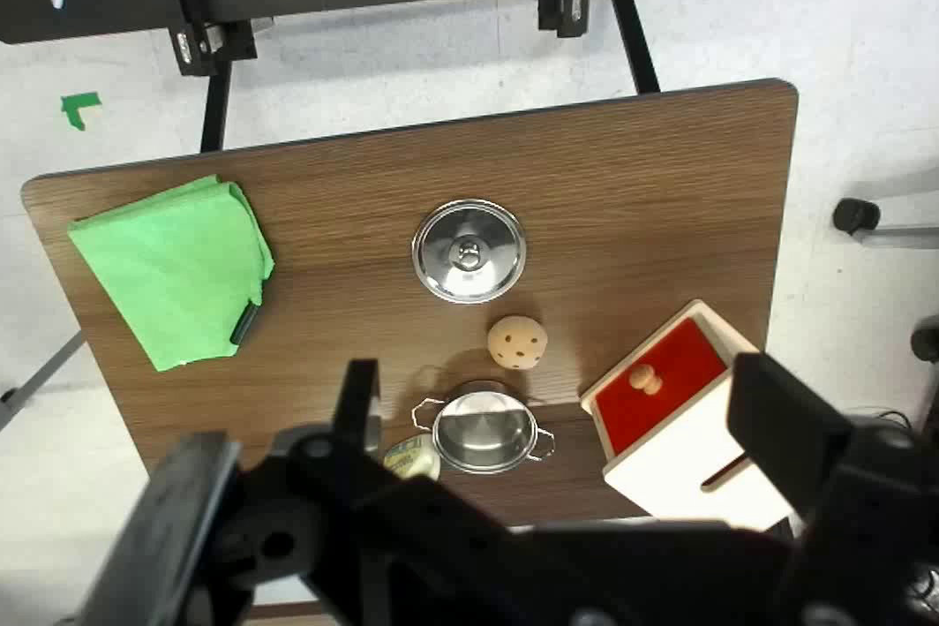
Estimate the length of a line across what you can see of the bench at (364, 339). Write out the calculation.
True size ≈ 62.5 cm
Edge pixels: (102, 374), (773, 286)
Size in pixels = √((773 − 102)² + (374 − 286)²) = 677 px
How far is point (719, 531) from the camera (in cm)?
9.5
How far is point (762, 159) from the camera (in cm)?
51.4
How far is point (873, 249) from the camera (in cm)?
131.3
